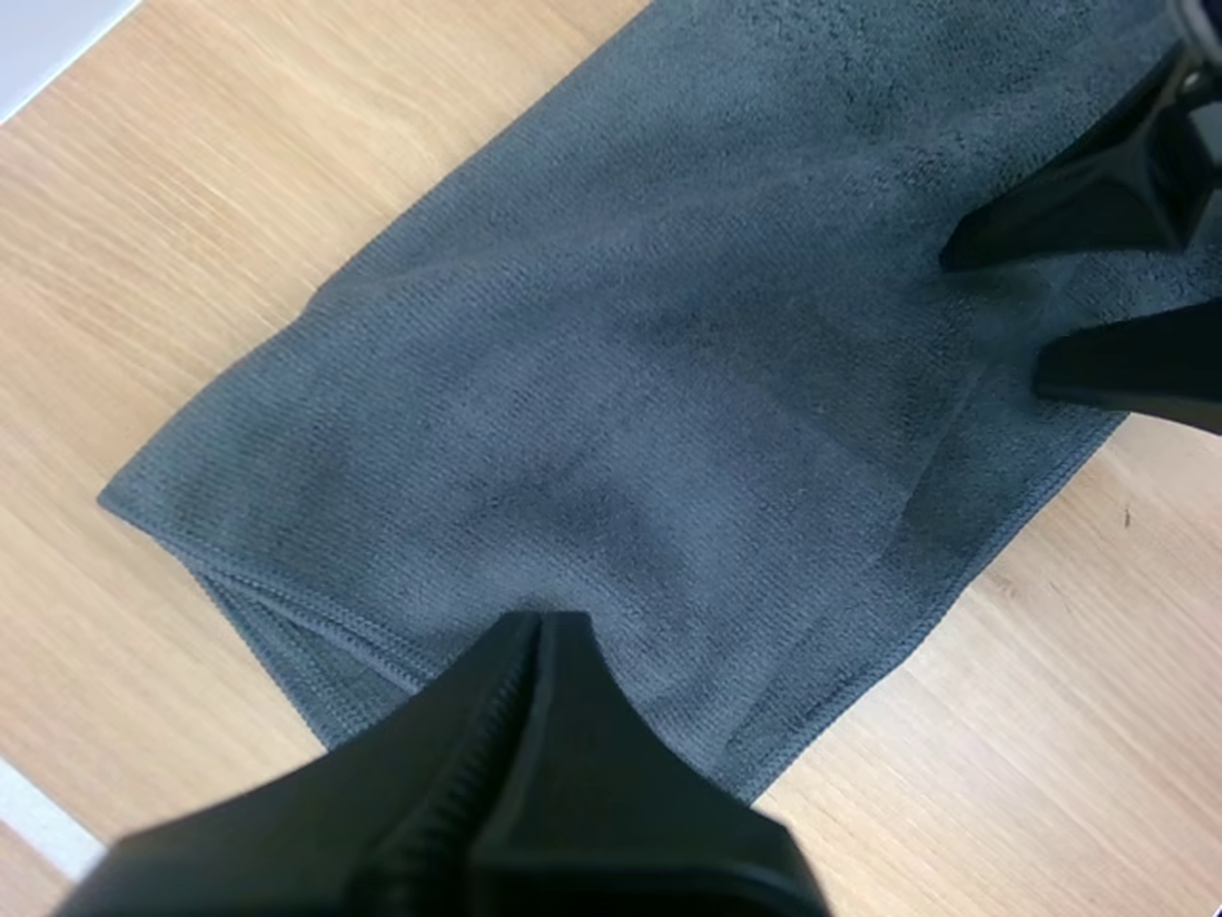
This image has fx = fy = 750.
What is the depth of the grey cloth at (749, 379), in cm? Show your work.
True size ≈ 19.6 cm
Edge pixels: (515, 127), (953, 598)
Apparent size = √((953 − 515)² + (598 − 127)²) = 643 px
Distance from the camera = focal length × true size / apparent size = 750 × 19.6 / 643 = 22.9 cm
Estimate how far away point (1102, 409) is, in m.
0.237
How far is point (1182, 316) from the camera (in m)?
0.188
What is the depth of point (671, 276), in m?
0.219
